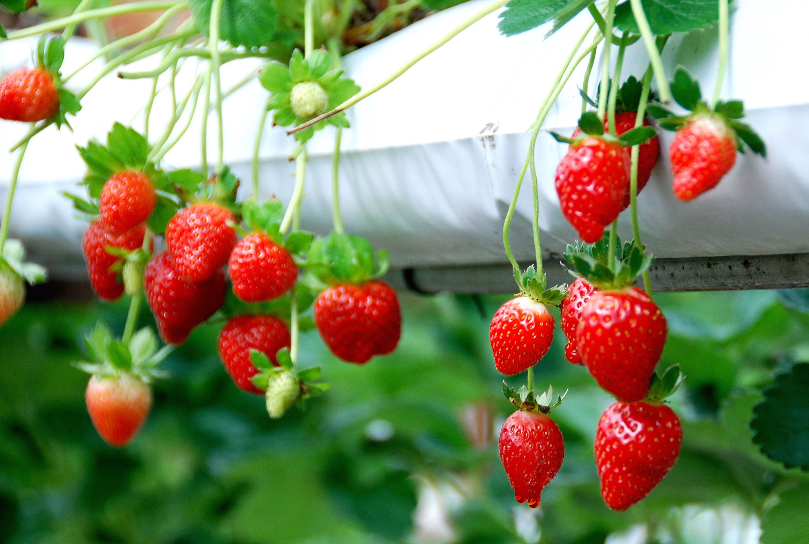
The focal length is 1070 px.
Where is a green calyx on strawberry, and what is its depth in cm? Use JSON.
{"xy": [701, 107], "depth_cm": 37.1}
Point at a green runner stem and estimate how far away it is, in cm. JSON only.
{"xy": [336, 184], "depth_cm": 51.4}
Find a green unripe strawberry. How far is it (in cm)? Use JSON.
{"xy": [281, 393], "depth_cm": 45.9}
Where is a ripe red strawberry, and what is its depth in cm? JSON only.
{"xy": [621, 340], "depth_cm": 37.3}
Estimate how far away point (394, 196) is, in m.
0.543
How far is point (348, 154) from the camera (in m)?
0.547
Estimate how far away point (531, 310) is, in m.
0.415
